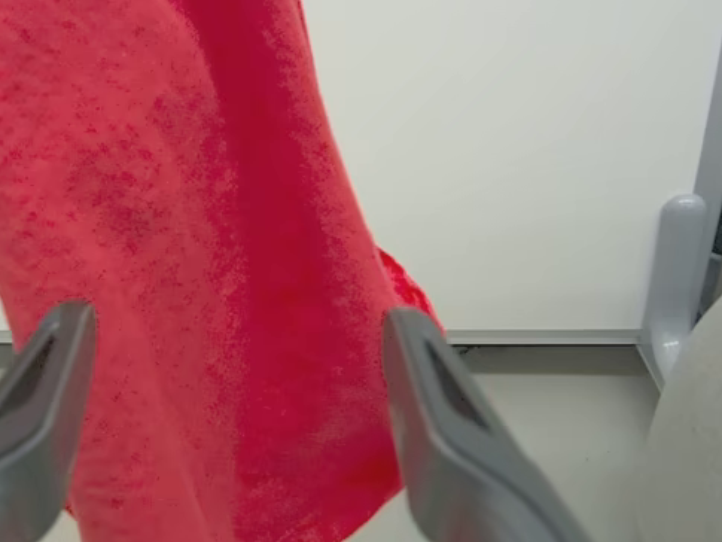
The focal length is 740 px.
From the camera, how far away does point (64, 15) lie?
115 mm

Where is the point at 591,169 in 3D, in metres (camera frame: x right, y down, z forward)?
(0.222, -0.100, 0.756)

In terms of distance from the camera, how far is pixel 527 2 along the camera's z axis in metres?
0.675

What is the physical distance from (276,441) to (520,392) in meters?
0.754

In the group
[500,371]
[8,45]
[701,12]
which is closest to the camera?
[8,45]

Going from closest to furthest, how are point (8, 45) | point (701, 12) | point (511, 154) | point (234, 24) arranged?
point (8, 45)
point (234, 24)
point (701, 12)
point (511, 154)

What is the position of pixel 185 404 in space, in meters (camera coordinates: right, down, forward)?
(-0.038, 0.029, 0.152)

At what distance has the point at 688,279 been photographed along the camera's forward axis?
32.04 inches

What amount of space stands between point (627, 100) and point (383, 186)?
0.239 meters

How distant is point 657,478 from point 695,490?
0.247 ft

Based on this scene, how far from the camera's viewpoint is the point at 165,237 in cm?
13.8

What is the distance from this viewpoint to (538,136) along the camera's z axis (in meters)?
0.739

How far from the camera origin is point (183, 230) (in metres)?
0.142

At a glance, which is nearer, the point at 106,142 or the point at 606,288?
the point at 106,142

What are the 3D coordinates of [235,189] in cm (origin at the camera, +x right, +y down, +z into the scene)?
(-2.6, -1.7, 14.9)

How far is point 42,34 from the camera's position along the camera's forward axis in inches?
4.44

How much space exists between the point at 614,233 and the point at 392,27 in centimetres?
31.2

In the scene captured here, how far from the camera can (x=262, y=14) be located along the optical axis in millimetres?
135

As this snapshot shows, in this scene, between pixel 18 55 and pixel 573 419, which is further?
pixel 573 419

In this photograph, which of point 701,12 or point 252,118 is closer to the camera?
point 252,118

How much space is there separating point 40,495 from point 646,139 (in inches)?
29.22

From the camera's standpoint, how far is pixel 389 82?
28.19 inches
